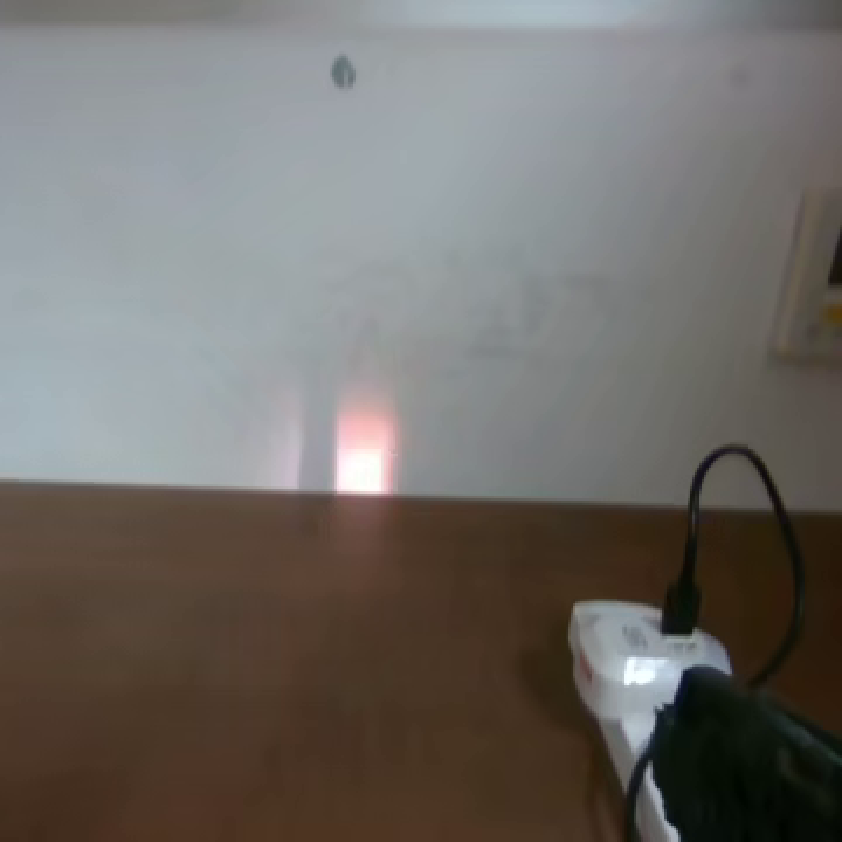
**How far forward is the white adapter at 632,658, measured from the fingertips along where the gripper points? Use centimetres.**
Estimated 21.6 cm.

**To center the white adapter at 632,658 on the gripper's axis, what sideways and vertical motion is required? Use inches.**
Move the gripper 6.1 in to the right and 7.4 in down.

